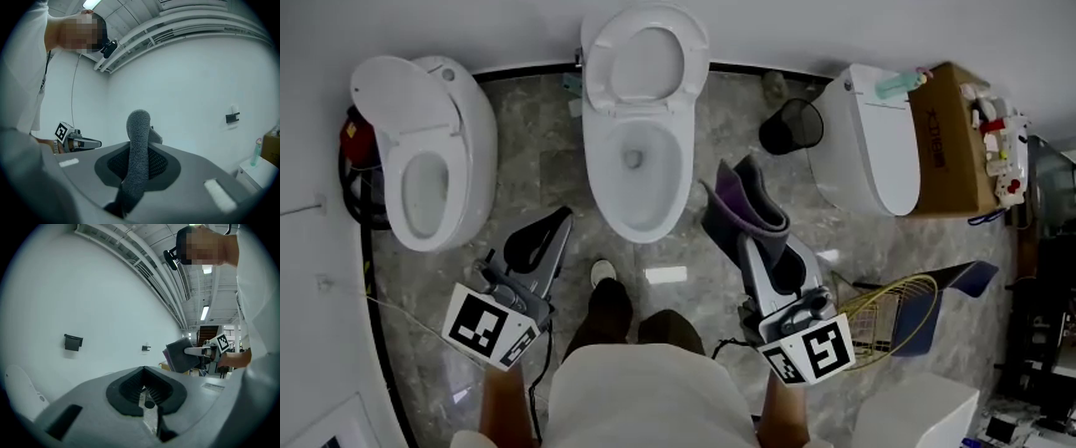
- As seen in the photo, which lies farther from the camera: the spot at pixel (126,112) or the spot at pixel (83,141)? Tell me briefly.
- Probably the spot at pixel (126,112).
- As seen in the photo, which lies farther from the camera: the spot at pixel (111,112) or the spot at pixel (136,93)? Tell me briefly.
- Probably the spot at pixel (111,112).
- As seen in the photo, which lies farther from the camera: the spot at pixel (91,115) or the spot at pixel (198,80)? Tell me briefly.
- Probably the spot at pixel (91,115).
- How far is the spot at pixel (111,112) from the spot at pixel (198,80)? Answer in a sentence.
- My estimate is 169.6 cm.
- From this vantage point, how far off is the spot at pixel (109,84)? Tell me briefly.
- 166.8 cm from the camera.
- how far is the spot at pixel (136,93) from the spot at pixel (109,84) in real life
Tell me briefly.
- Just about 106.5 cm.
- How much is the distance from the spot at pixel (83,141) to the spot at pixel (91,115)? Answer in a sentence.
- It comes to 139.6 cm.
